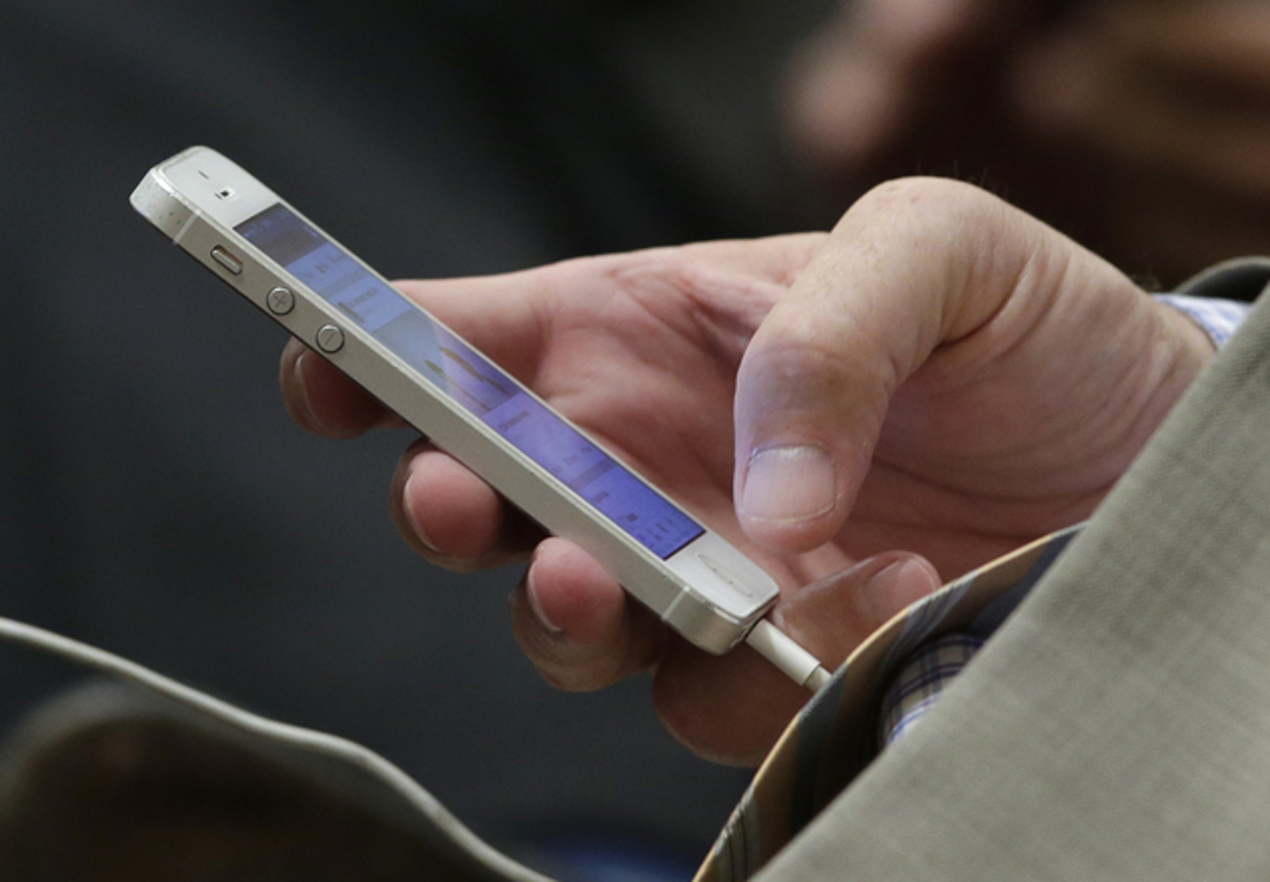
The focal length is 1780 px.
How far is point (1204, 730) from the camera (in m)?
0.19
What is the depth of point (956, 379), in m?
0.31
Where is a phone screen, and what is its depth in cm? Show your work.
Position in the image: (469, 379)
Edges: (257, 215), (686, 544)
Span in pixels = √((686 − 257)² + (544 − 215)²) = 541 px
True span ≈ 8.4 cm
Distance from the camera = focal length × true span / span in pixels = 1780 × 8.4 / 541 = 27.6 cm
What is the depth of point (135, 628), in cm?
39.7
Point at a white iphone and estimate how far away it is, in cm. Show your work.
Position in the image: (457, 393)
Edges: (151, 171), (752, 622)
Span in pixels = √((752 − 151)² + (622 − 171)²) = 751 px
True span ≈ 11.4 cm
Distance from the camera = focal length × true span / span in pixels = 1780 × 11.4 / 751 = 27.0 cm
